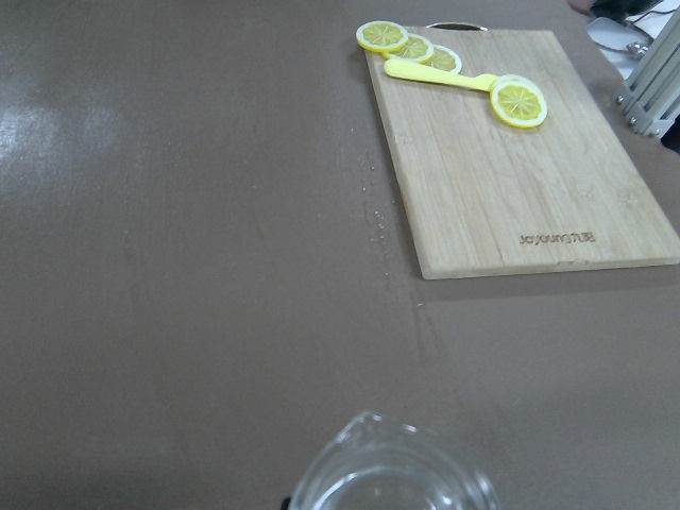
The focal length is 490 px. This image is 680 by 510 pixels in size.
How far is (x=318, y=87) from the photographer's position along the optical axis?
515 mm

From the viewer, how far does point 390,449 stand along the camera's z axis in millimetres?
318

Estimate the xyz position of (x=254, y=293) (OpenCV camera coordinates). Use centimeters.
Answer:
(-6.6, 3.1, 37.2)

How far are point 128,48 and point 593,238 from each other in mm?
493

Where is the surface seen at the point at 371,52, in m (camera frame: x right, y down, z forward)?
(0.032, -0.217, 0.531)

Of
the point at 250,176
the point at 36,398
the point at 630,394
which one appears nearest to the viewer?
the point at 36,398

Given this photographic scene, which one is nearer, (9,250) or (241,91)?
(9,250)

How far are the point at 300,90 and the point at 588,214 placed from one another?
30.3 cm

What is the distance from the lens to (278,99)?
1.634 feet

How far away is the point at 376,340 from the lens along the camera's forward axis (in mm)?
364

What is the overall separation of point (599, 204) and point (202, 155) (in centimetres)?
36.3

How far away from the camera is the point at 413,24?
604mm

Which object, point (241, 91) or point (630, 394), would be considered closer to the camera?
point (630, 394)

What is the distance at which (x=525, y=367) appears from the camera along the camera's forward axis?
1.204 ft

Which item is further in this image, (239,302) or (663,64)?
(663,64)

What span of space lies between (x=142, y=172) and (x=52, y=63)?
0.582ft

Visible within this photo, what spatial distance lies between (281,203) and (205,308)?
4.53 inches

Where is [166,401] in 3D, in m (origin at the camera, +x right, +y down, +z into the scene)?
(-0.114, 0.097, 0.321)

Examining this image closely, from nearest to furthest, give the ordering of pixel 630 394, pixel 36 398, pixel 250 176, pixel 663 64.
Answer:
pixel 36 398 → pixel 630 394 → pixel 250 176 → pixel 663 64

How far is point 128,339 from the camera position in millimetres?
341

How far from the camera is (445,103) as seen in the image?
1.636ft

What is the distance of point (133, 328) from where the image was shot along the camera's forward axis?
346mm

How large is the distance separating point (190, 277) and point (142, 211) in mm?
76
